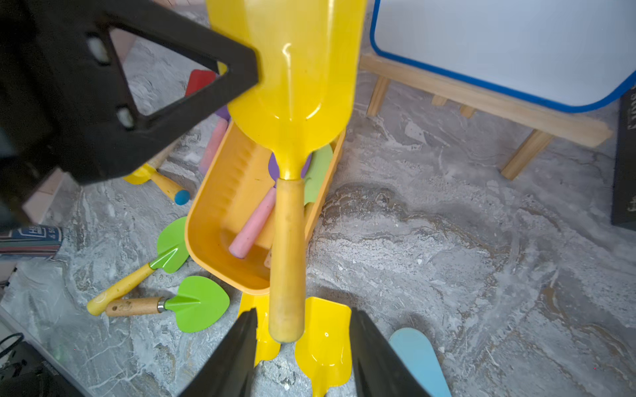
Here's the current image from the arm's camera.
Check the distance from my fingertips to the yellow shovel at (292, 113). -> 98 mm.
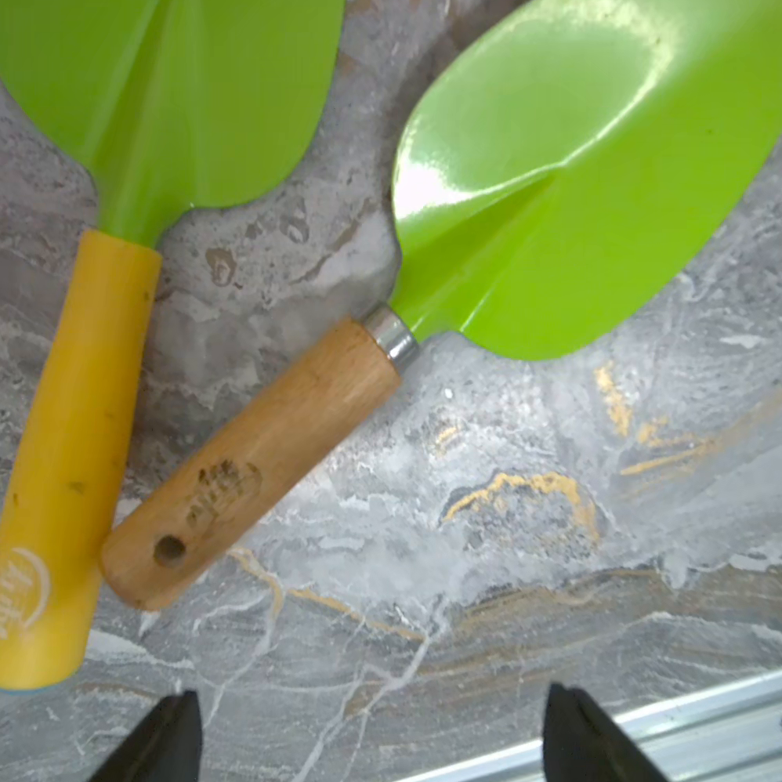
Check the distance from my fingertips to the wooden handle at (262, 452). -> 54 mm.
